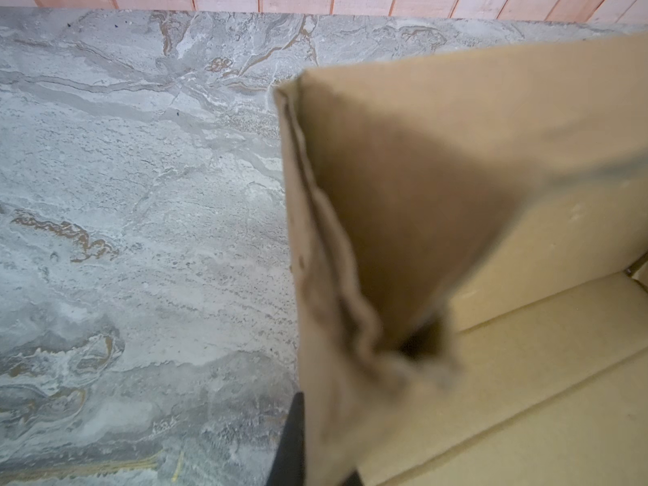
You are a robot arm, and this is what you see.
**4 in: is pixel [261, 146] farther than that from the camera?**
Yes

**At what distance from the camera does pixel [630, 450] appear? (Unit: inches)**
6.6 in

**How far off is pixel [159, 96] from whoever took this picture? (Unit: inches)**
8.8 in

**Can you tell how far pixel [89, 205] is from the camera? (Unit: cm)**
18.0 cm

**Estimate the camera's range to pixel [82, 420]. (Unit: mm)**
137 mm

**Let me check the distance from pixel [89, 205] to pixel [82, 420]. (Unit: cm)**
12.5 cm

